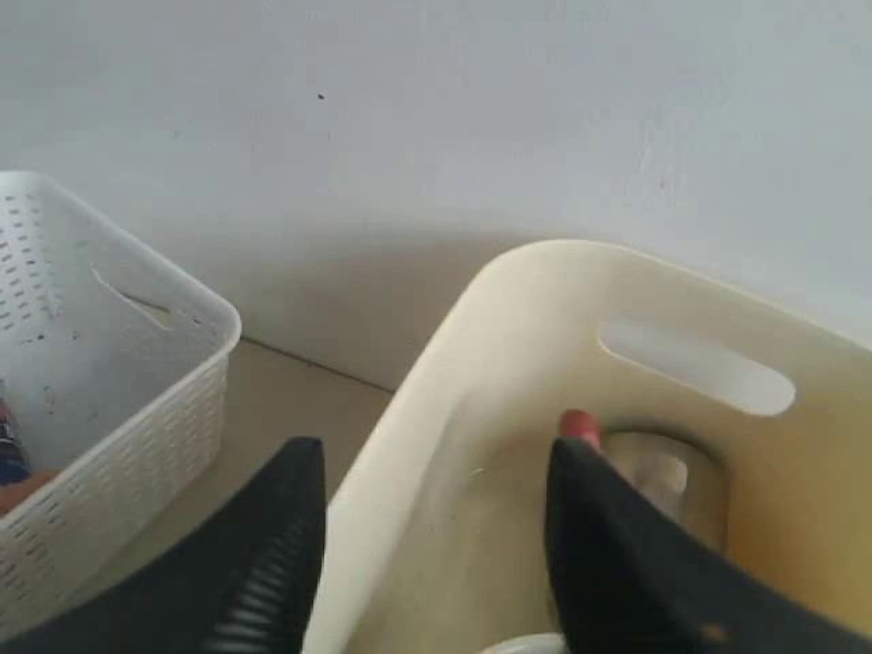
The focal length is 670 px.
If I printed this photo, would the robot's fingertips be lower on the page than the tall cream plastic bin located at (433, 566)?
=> No.
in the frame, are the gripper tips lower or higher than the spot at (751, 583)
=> The gripper tips are higher in the frame.
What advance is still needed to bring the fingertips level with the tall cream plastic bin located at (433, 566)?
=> 138 mm from the fingertips.
